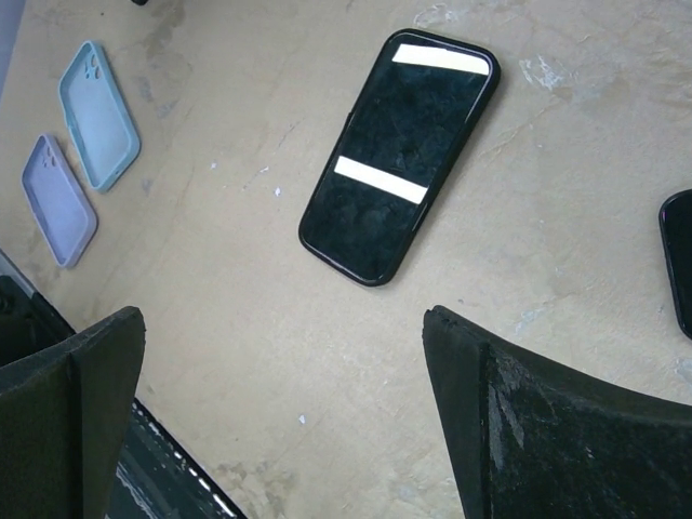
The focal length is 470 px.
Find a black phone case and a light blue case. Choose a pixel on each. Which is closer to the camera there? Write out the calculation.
Black phone case: pixel (440, 42), depth: about 27.2 cm
Light blue case: pixel (100, 123), depth: about 47.4 cm
Depths: 27.2 < 47.4
Answer: black phone case
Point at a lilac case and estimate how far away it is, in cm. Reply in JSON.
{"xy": [62, 210], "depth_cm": 51.1}
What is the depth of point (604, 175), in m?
0.234
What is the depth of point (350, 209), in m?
0.303
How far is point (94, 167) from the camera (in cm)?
47.7
